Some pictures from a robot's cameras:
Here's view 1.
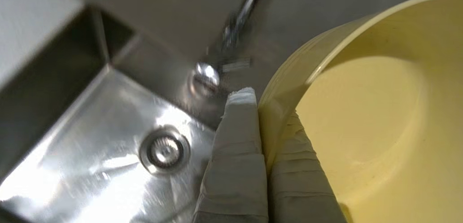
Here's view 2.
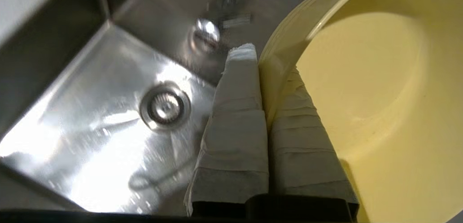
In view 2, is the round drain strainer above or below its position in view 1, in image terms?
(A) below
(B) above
B
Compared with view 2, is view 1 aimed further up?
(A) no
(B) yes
B
